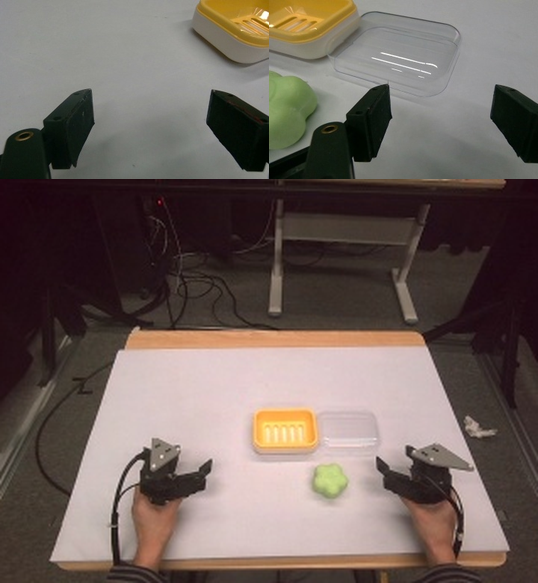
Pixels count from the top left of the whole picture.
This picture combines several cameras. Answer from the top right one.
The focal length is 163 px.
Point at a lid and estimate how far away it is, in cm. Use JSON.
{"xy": [400, 56], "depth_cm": 18.6}
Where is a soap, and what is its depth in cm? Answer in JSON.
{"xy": [288, 110], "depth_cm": 10.8}
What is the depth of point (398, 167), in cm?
11.2
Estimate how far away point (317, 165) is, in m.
0.048
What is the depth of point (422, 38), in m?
0.208
